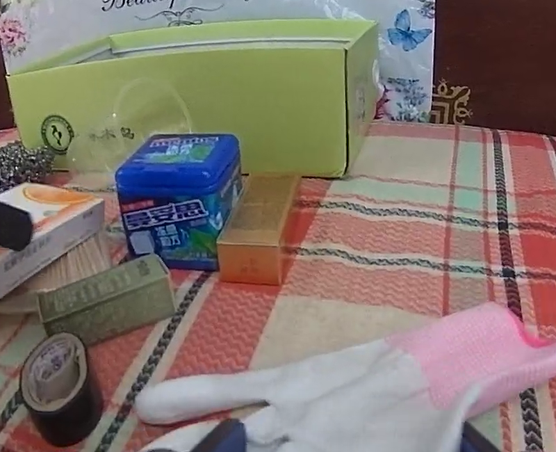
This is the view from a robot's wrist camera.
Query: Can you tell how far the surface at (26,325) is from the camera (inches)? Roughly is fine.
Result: 9
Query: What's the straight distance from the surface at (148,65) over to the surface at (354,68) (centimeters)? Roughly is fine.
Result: 14
